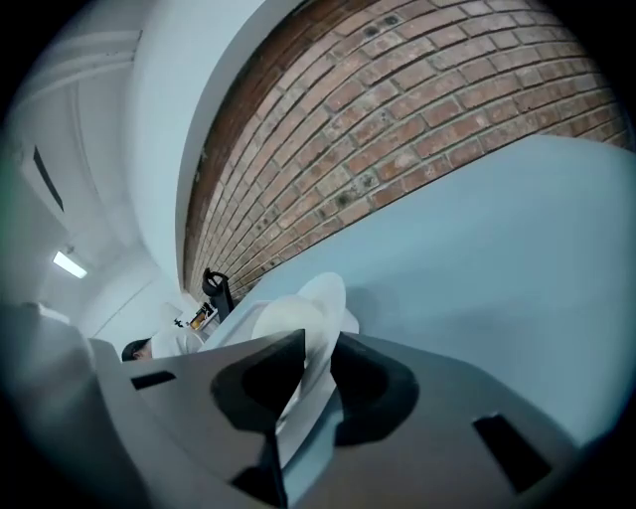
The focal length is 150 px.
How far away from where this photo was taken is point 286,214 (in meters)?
0.580

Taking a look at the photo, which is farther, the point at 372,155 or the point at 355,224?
the point at 355,224

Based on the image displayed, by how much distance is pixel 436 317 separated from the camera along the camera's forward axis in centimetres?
10.3

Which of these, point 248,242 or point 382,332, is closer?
point 382,332

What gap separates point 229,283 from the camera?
1254mm

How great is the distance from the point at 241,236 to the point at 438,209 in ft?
2.792

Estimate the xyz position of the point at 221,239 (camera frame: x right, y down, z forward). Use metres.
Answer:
(-0.645, -0.118, 0.889)

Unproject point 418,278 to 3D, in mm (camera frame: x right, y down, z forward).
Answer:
(113, 25, 149)

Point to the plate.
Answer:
[304, 324]

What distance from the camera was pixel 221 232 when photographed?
84.5cm

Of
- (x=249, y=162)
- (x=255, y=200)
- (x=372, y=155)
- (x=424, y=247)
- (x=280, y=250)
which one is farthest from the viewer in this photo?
(x=280, y=250)

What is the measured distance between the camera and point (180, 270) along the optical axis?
1724 millimetres

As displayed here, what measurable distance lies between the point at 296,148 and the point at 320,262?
37.3 cm

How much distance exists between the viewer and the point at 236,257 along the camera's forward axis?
93.4 cm

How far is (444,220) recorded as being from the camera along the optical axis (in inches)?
7.39

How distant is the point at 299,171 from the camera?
46.1 cm

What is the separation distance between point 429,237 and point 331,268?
7.80 inches
